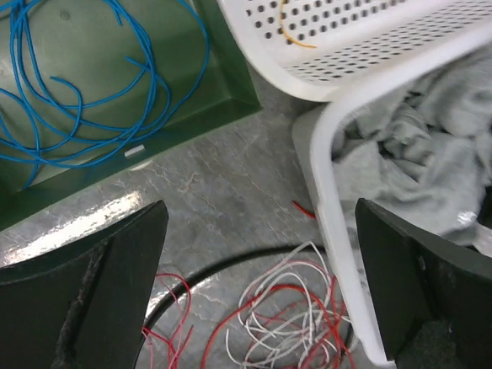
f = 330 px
1. In this wrist-camera shot, is the white perforated basket at pixel (x=462, y=6) to the right or the left of the green box at pixel (x=82, y=46)?
Right
2. do the fingertips overshoot the green box at pixel (x=82, y=46) when the gripper goes 0.2 m forward?
Yes
